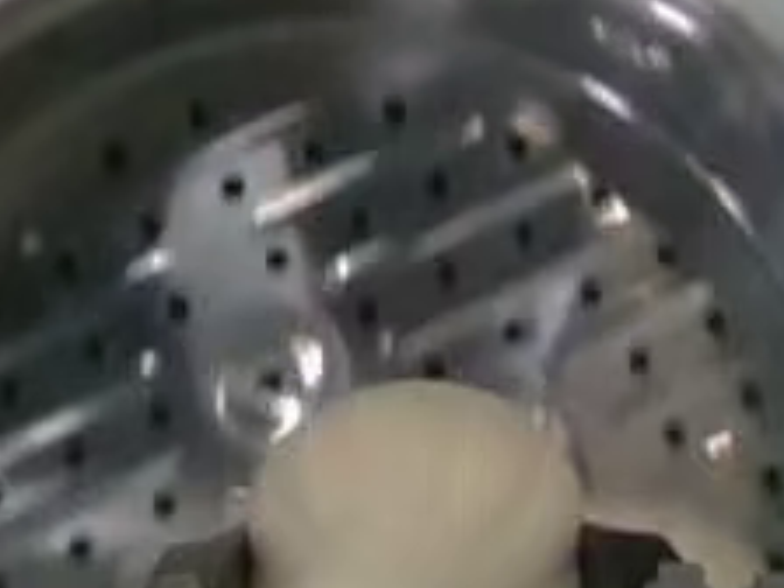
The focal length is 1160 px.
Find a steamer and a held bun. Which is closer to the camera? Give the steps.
Steamer: pixel (64, 404), depth ≈ 31.6 cm
Held bun: pixel (414, 526), depth ≈ 22.6 cm
Compare the depths: 22.6 < 31.6
Closer: held bun
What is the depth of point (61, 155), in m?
0.31
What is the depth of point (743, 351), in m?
0.33
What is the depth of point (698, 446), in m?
0.33
